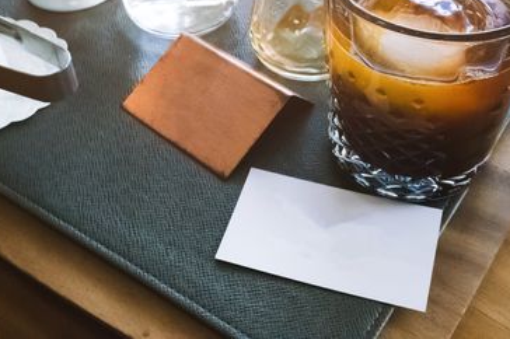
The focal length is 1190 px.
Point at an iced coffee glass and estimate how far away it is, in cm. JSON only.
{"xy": [429, 41], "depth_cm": 43.1}
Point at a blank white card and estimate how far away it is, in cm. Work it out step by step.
Position in the image: (334, 238)
Edge pixels: (233, 216), (432, 261)
Size in pixels = √((432 − 233)² + (261 − 216)²) = 204 px
Physical size ≈ 8.1 cm
Distance = focal length × physical size / size in pixels = 1190 × 8.1 / 204 = 47.2 cm
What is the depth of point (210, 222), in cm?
48.1
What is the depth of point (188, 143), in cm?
50.8
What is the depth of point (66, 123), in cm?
52.2
